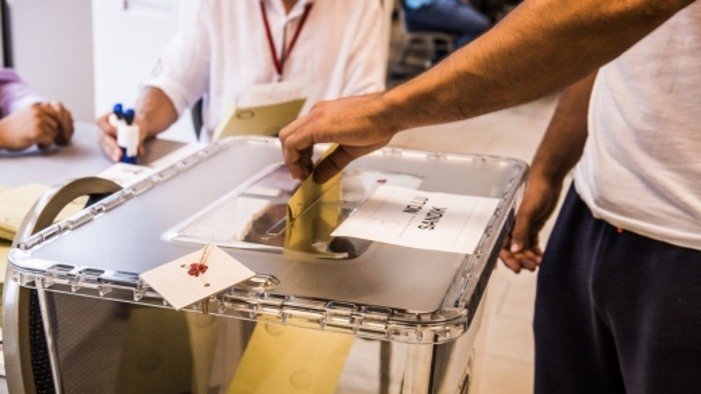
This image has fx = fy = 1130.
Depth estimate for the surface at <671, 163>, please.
It's 113.9 centimetres away.

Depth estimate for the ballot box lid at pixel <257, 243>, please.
It's 106.3 centimetres away.

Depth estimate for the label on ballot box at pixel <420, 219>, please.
It's 113.0 centimetres away.

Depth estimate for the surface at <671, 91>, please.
It's 113.4 centimetres away.

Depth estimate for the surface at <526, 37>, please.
It's 96.4 centimetres away.

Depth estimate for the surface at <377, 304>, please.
It's 94.5 centimetres away.

